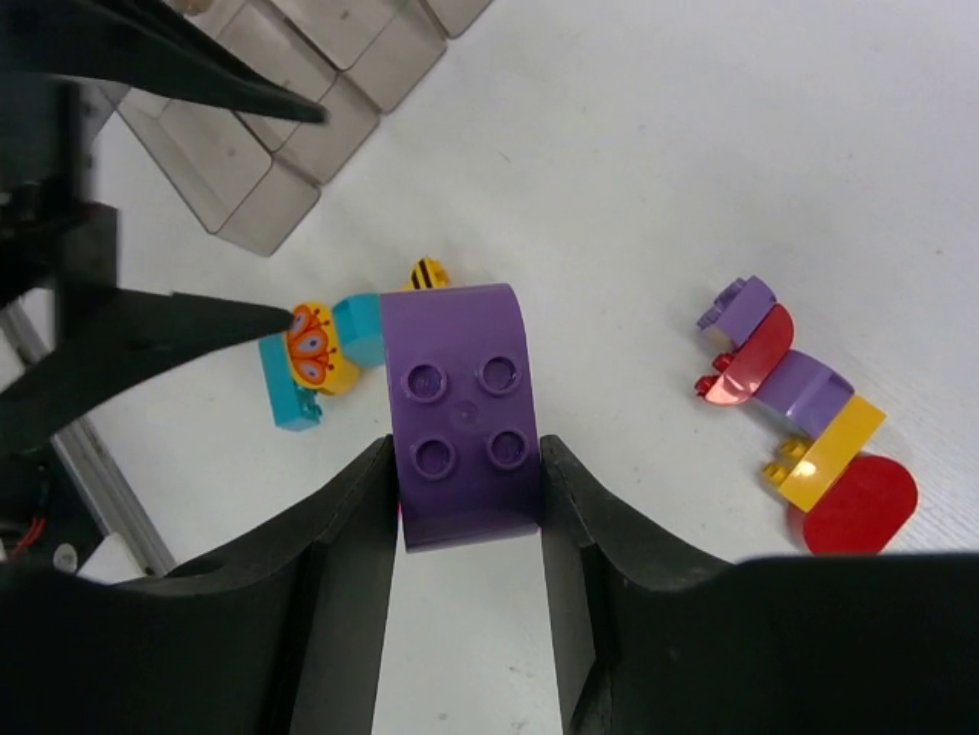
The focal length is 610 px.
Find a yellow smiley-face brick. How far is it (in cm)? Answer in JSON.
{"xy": [806, 467], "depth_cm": 30.7}
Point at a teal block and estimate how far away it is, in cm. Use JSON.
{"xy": [358, 313], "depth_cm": 39.7}
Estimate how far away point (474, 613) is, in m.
0.403
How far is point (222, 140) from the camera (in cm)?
55.0
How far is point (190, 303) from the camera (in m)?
0.268
